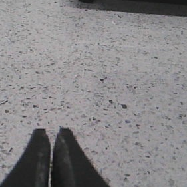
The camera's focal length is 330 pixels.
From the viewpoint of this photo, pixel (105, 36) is 26 centimetres away.
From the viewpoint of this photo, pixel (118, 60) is 24 centimetres away.
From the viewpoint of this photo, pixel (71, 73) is 22 centimetres away.
